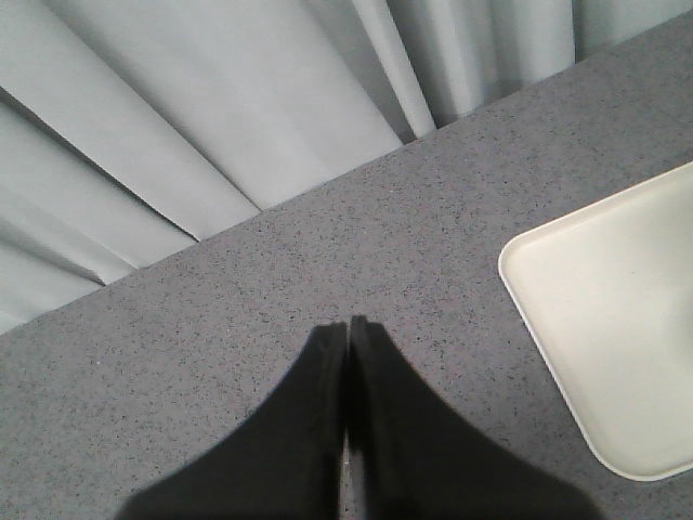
Question: Pixel 462,444 vs pixel 73,377, which is nearer the lens?
Answer: Going with pixel 462,444.

Question: Along the viewing direction, how far away is pixel 480,304? No need to be exact.
Answer: Around 488 mm.

Question: In this picture, how far from the camera is pixel 49,415? No need to be exact.
Answer: The camera is 603 mm from pixel 49,415.

Question: Give me the depth of pixel 193,384. No need to be exact.
Answer: About 554 mm.

Question: Report the depth value at pixel 436,317. No need to be exact.
Answer: Roughly 498 mm from the viewpoint.

Question: Depth to pixel 381,319, please. No need to be exact.
Answer: Somewhere near 518 mm.

